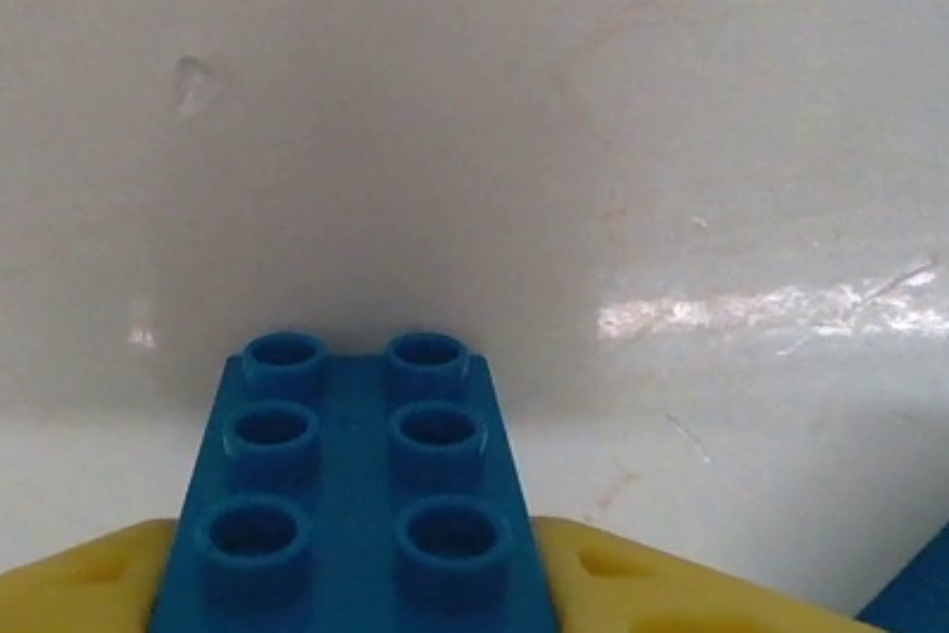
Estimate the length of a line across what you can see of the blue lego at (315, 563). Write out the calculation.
Real size ≈ 3.2 cm
Edge pixels: (167, 563), (541, 563)
Apparent size = 541 - 167 = 374 px
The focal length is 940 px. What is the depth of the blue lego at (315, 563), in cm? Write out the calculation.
Distance = focal length × real size / apparent size = 940 × 3.2 / 374 = 8.0 cm
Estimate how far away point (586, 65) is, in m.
0.101
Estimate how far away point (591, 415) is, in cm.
11.5
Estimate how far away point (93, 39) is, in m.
0.103
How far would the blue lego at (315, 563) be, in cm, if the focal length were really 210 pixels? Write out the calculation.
Distance = focal length × real size / apparent size = 210 × 3.2 / 374 = 1.8 cm
